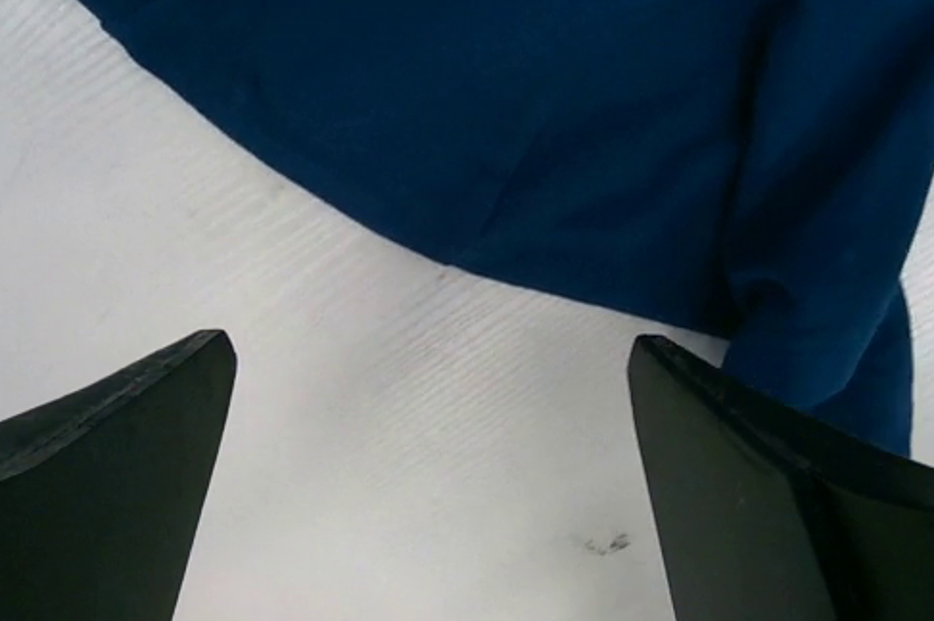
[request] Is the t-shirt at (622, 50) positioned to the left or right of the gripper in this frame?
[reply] Right
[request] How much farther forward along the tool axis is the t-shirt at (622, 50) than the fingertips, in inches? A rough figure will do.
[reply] Approx. 4 inches
